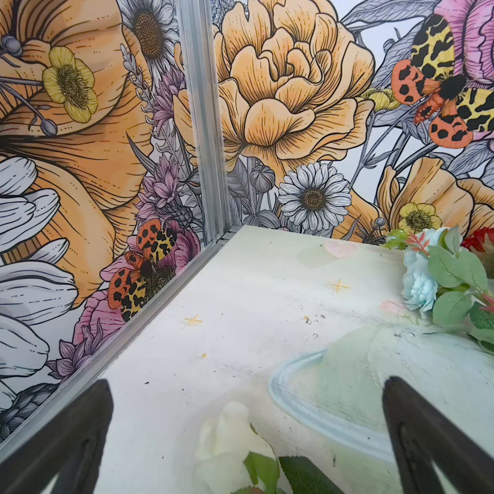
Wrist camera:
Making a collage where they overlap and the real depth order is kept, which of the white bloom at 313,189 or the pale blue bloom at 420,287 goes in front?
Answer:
The pale blue bloom
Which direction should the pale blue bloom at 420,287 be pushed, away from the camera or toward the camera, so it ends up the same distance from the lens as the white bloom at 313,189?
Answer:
Away from the camera
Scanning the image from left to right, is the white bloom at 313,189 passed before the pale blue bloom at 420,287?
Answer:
Yes
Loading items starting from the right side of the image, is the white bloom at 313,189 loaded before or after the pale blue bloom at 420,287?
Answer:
After
